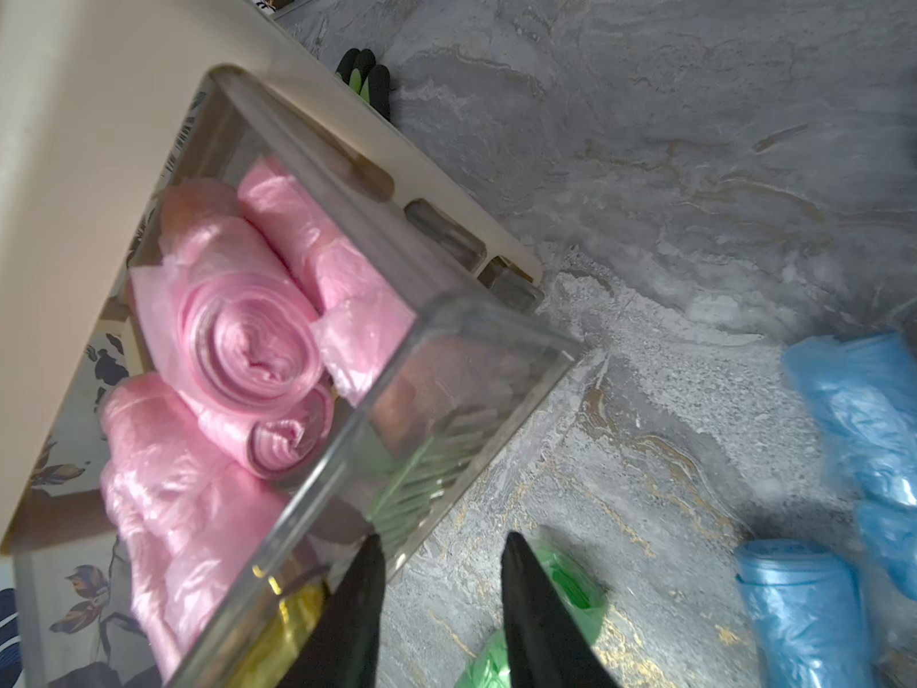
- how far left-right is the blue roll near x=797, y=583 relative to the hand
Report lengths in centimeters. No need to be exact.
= right by 15
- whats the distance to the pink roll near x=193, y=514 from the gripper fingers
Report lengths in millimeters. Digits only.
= 88
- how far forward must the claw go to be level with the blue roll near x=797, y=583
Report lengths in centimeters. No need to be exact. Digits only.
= 4
